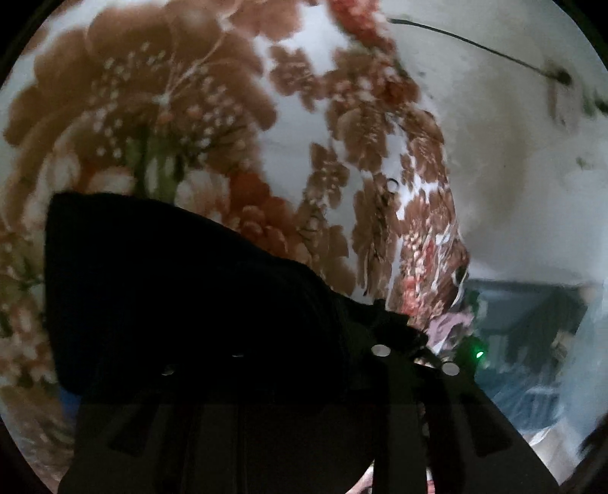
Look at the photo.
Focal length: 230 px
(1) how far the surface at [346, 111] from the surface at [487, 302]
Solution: Measured point to point, the surface at [346, 111] and the surface at [487, 302] are 1759 mm apart.
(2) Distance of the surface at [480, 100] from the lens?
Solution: Measured from the camera, the surface at [480, 100] is 335 mm away.
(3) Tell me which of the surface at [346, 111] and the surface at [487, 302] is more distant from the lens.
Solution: From the camera's viewpoint, the farther of the surface at [346, 111] and the surface at [487, 302] is the surface at [487, 302].
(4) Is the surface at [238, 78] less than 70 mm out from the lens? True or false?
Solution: false
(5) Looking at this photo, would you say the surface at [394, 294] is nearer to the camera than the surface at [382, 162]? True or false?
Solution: false
